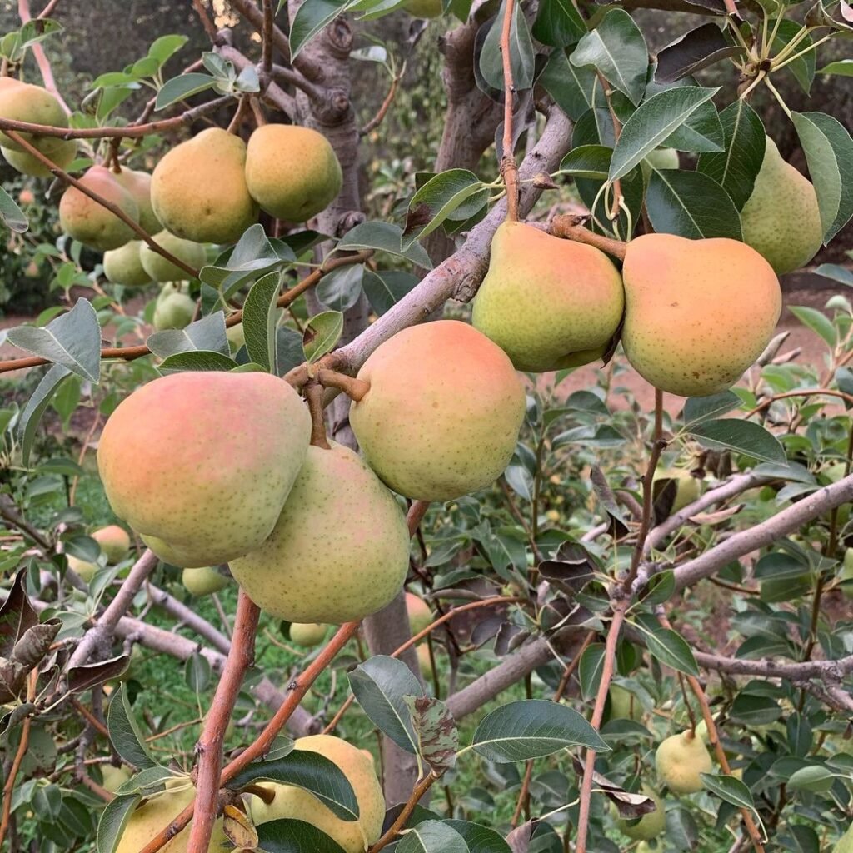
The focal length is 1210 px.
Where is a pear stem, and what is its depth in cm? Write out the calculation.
Position in the image: (586, 236)
Endpoints: (552, 220), (626, 251)
Size in pixels = sqrt((626 - 552)^2 + (251 - 220)^2) = 80 px
Actual size: about 3.4 cm
Distance = focal length * actual size / size in pixels = 1210 * 3.4 / 80 = 51.4 cm
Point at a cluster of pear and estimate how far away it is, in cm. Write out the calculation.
Position in the image: (306, 488)
Endpoints: (117, 516), (521, 420)
Size in pixels = sqrt((521 - 117)^2 + (516 - 420)^2) = 415 px
Actual size: about 15.0 cm
Distance = focal length * actual size / size in pixels = 1210 * 15.0 / 415 = 43.7 cm
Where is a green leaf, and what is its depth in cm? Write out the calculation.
Position in the image: (533, 732)
Endpoints: (473, 737), (593, 729)
Size in pixels = sqrt((593 - 473)^2 + (737 - 729)^2) = 120 px
Actual size: about 5.2 cm
Distance = focal length * actual size / size in pixels = 1210 * 5.2 / 120 = 52.4 cm
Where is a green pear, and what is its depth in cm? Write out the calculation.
Position in the image: (330, 546)
Endpoints: (284, 617), (373, 472)
Size in pixels = sqrt((373 - 284)^2 + (617 - 472)^2) = 170 px
Actual size: about 6.2 cm
Distance = focal length * actual size / size in pixels = 1210 * 6.2 / 170 = 44.1 cm
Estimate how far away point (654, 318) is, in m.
0.48
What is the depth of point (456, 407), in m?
0.44
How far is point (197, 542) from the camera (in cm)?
41.4
